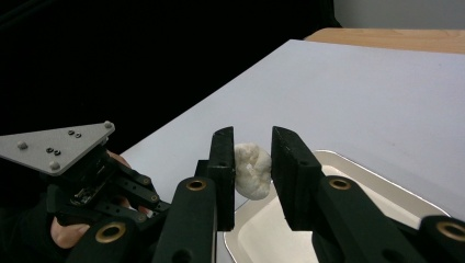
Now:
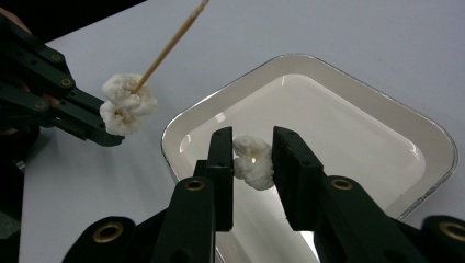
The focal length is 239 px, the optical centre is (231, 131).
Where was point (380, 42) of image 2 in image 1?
[389, 125]
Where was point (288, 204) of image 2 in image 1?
on the gripper
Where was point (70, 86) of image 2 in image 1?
[157, 200]
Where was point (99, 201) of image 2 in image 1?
out of view
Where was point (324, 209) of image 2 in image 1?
on the gripper
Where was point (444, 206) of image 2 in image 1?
out of view
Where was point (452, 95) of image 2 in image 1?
[461, 174]
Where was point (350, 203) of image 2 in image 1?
on the gripper
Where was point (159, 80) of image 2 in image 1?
hidden
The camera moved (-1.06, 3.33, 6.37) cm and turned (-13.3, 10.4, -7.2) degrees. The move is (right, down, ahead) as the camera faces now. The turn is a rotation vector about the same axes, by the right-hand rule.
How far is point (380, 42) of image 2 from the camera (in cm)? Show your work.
Same point in image 1: (389, 125)
Lens distortion: small
With the camera's turn undone = (389, 125) rotated by (13.3, -10.4, 7.2) degrees = (338, 88)
Disparity in y = 88 - 42 = 46 px
Pixels from centre = 88 - 131 = -43 px
Depth = (focal length × move down - pixels from centre × move ahead) / disparity = (239 × 3.33 - (-43) × 6.37) / 46 = (795.87 - (-273.91)) / 46 = 1069.78 / 46 = 23.3 cm
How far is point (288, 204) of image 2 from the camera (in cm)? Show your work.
Same point in image 1: it moves with the camera, so can't triangulate
Depth by eye ≈ 8.2 cm
